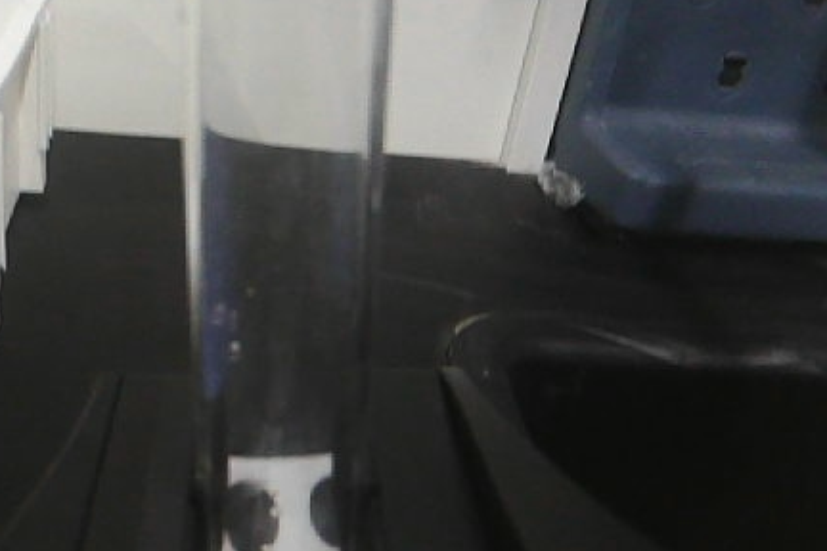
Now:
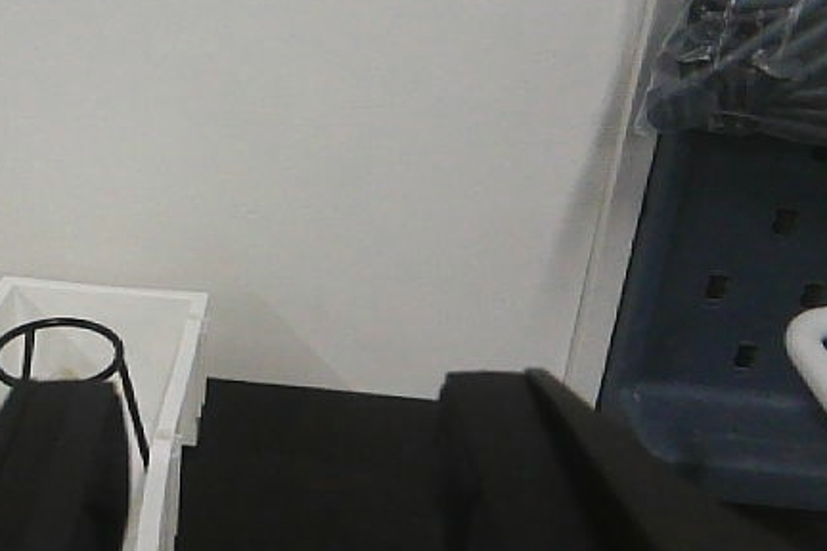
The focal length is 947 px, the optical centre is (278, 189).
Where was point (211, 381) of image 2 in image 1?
[66, 133]
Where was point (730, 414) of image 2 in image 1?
[714, 141]
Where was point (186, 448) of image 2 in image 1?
[29, 198]
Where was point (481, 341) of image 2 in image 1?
[411, 71]
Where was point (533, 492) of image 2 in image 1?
on the gripper
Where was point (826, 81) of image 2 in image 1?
out of view
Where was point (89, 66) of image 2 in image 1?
out of view
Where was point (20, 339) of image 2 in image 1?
out of view
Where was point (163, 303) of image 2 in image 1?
out of view
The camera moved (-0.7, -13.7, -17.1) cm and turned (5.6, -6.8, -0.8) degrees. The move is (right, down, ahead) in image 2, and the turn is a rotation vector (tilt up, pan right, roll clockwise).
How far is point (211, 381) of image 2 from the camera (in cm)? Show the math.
Same point in image 1: (66, 133)
Lens distortion: small
Without the rotation = (66, 133) rotated by (-5.6, 6.8, 0.8) degrees = (182, 224)
Shift in y = 224 - 381 = -157 px
Pixels from centre = 224 - 189 = 35 px
Depth = (focal length × move down - pixels from centre × move ahead) / shift = (947 × (-13.7) - 35 × (-17.1)) / (-157) = (-12973.9 - (-598.5)) / (-157) = -12375.4 / (-157) = 78.8 cm
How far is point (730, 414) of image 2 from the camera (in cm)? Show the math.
Same point in image 1: (714, 141)
Lens distortion: small
Without the rotation = (714, 141) rotated by (-5.6, 6.8, 0.8) degrees = (859, 241)
Shift in y = 241 - 414 = -173 px
Pixels from centre = 241 - 189 = 52 px
Depth = (focal length × move down - pixels from centre × move ahead) / shift = (947 × (-13.7) - 52 × (-17.1)) / (-173) = (-12973.9 - (-889.2)) / (-173) = -12084.7 / (-173) = 69.9 cm
